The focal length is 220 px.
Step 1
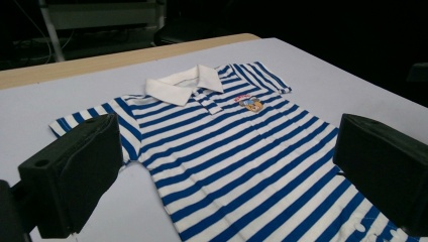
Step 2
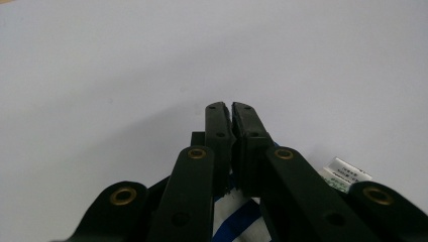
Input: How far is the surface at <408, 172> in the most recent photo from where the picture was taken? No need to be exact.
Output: around 17cm
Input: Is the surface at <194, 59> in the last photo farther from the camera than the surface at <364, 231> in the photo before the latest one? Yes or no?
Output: no
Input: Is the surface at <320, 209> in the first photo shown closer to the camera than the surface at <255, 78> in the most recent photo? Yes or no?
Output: no
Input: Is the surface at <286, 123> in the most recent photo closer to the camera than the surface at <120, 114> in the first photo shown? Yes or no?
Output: yes
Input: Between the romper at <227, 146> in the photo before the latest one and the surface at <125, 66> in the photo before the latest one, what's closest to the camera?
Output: the romper at <227, 146> in the photo before the latest one
